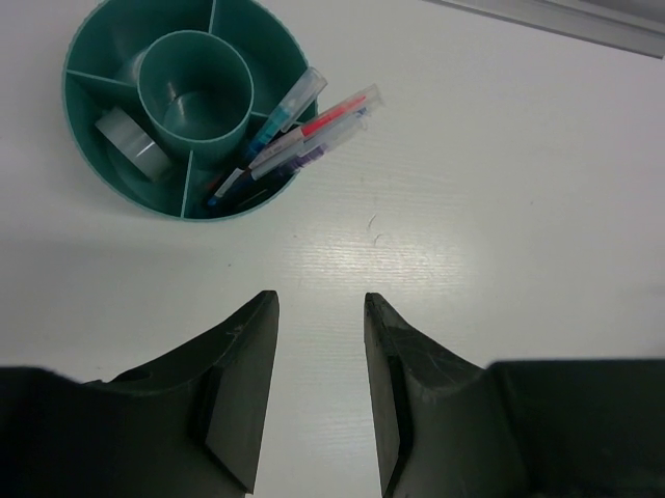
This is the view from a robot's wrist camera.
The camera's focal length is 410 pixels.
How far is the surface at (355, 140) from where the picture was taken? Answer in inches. 14.7 inches.
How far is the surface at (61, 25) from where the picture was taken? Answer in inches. 12.1 inches.
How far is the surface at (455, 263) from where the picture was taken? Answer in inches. 15.9 inches.
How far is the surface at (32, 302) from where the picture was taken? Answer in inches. 12.2 inches.
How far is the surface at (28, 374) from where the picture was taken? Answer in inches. 1.4 inches.
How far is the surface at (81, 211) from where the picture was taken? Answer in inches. 12.4 inches.
